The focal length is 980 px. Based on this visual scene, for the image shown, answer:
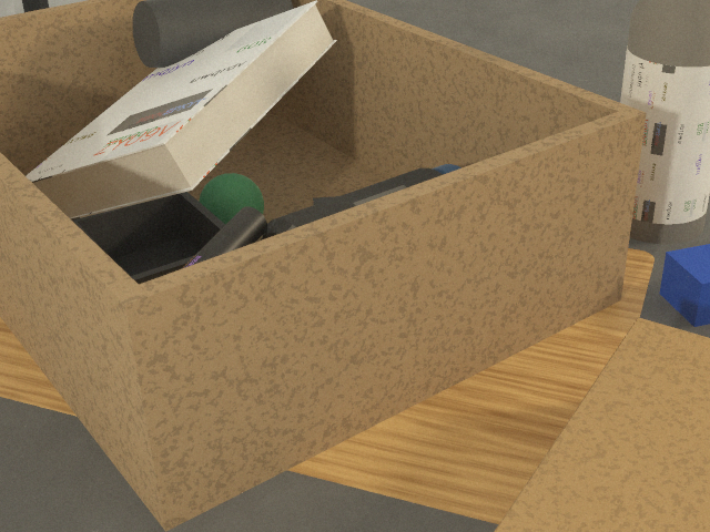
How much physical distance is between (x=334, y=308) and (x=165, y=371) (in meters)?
0.083

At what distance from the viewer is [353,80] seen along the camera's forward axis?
722 millimetres

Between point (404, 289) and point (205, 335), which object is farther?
point (404, 289)

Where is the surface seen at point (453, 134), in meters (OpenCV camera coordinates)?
(0.065, -0.087, 0.646)

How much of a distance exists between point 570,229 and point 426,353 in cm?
10.6

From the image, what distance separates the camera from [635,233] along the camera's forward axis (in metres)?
0.643

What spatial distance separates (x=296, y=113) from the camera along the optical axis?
2.645 ft

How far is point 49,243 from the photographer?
0.435 meters

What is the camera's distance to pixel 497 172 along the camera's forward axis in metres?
0.469

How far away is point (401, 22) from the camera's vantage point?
2.183 ft

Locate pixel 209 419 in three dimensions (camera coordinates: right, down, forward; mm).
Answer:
(-63, 66, 423)

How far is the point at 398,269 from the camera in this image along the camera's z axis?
45.5 centimetres

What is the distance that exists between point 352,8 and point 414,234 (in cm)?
29.9

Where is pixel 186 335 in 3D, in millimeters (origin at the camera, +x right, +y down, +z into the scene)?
(-68, 28, 397)

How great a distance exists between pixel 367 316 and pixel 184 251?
0.216m

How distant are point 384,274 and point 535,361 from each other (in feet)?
0.419

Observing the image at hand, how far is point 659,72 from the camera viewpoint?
0.584 metres

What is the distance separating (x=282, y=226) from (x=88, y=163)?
0.416ft

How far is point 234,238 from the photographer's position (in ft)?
1.703
